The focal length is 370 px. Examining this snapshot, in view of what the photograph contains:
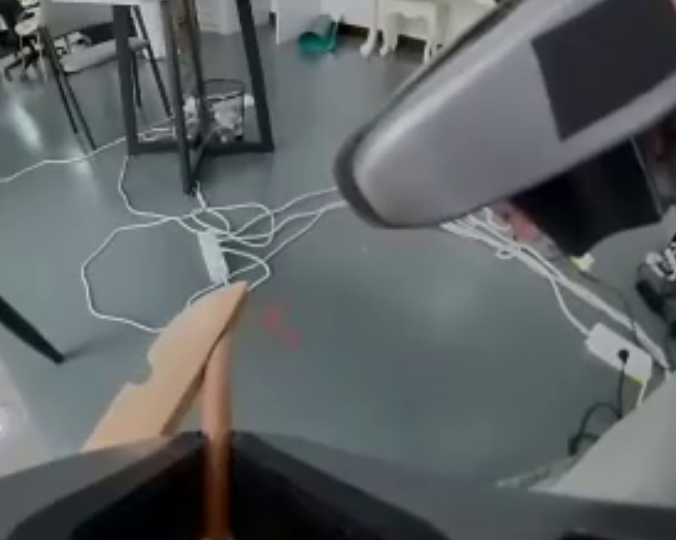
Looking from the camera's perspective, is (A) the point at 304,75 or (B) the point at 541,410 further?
(A) the point at 304,75

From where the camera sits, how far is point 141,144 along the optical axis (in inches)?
60.89

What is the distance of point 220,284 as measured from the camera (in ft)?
3.66

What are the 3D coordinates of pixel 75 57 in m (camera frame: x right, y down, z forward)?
(-1.160, -1.022, 1.284)

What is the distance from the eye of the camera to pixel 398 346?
1.10 m

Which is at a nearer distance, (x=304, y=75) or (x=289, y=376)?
(x=289, y=376)

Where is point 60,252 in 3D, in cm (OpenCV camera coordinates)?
(-98.3, -5.5, 108.7)

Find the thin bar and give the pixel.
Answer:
[176, 373]

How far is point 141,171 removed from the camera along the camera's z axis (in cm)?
146.6

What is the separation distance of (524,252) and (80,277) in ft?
5.20

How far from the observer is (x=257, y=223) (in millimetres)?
1340

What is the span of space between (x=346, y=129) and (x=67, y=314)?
61.57 inches

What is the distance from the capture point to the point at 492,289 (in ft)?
4.25

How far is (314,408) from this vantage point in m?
0.93

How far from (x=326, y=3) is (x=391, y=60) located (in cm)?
98.5

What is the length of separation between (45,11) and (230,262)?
5.092 ft

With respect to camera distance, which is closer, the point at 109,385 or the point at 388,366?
the point at 109,385

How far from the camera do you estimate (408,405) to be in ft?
3.21
